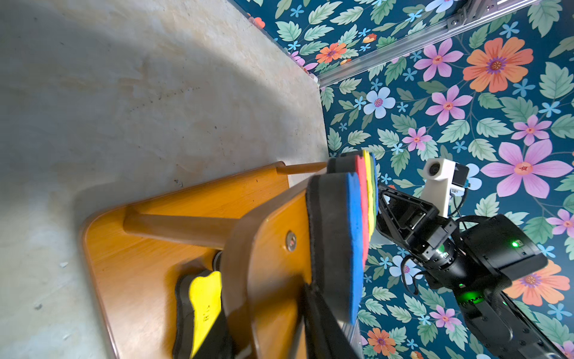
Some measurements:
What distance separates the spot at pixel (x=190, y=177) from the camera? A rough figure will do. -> 229 mm
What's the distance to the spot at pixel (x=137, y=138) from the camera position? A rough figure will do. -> 186 mm
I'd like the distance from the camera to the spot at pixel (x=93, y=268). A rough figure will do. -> 141 mm
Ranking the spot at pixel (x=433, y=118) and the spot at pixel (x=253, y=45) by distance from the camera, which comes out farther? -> the spot at pixel (x=433, y=118)
